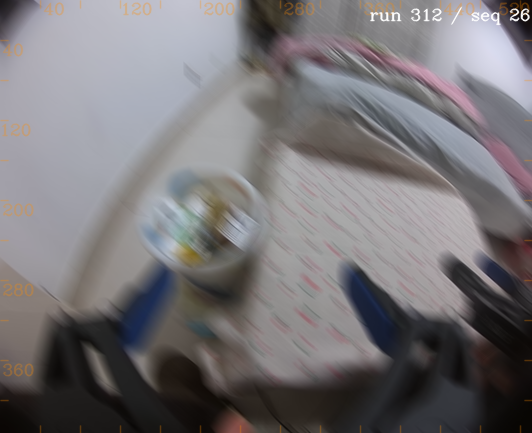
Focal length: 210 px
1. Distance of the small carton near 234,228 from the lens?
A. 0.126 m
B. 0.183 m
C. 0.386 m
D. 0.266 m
D. 0.266 m
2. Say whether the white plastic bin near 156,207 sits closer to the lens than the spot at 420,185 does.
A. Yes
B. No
A. Yes
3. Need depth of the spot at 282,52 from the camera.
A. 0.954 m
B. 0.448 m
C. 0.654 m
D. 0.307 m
A. 0.954 m
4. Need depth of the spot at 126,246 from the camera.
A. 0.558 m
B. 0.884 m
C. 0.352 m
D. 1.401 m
A. 0.558 m
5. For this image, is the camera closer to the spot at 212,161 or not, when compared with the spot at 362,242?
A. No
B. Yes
A. No
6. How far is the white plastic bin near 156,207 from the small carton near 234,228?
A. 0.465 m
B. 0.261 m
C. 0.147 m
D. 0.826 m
C. 0.147 m
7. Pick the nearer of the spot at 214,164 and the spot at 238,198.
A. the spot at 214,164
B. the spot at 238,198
B. the spot at 238,198
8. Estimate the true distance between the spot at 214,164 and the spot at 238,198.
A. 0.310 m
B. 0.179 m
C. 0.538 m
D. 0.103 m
C. 0.538 m
